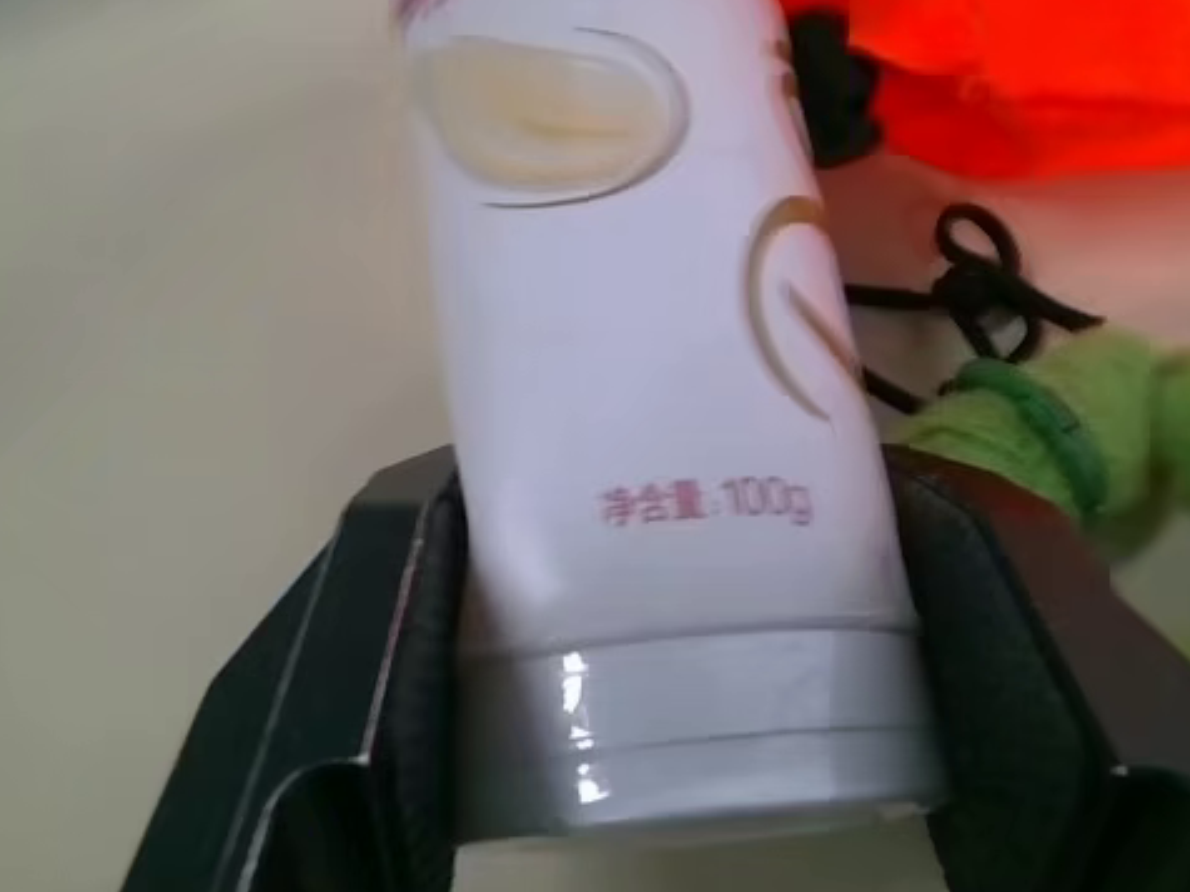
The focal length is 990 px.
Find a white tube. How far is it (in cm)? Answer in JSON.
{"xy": [692, 650], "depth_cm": 7.1}
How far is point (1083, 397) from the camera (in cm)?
11.2
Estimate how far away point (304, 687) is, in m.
0.06
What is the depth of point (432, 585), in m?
0.07
